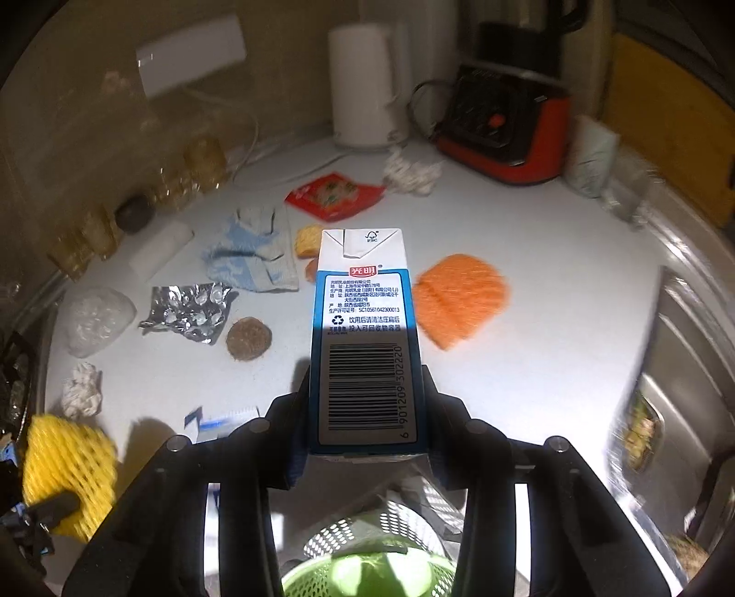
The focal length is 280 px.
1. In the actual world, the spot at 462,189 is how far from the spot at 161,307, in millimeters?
421
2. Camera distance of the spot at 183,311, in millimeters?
254
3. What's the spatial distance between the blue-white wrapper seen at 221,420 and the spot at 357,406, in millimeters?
158
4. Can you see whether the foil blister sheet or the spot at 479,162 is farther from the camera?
spot at 479,162
